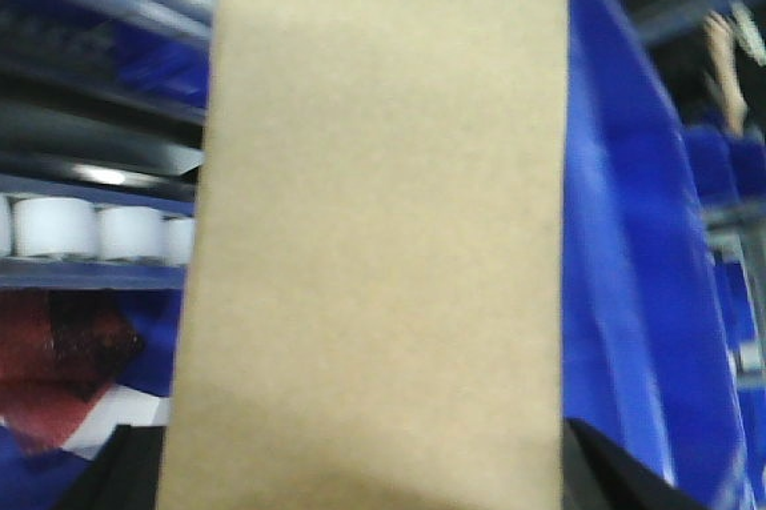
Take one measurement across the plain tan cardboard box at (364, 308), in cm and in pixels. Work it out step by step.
Actual size: about 4.7 cm
Edge pixels: (188, 306), (557, 311)
Size in pixels = sqrt((557 - 188)^2 + (311 - 306)^2) = 369 px
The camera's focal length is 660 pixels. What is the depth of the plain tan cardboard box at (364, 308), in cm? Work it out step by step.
Distance = focal length * actual size / size in pixels = 660 * 4.7 / 369 = 8.4 cm
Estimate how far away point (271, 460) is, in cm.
8.2
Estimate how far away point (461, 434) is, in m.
0.08
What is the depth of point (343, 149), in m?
0.09
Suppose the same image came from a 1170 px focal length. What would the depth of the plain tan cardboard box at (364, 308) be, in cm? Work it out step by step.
Distance = focal length * actual size / size in pixels = 1170 * 4.7 / 369 = 14.9 cm
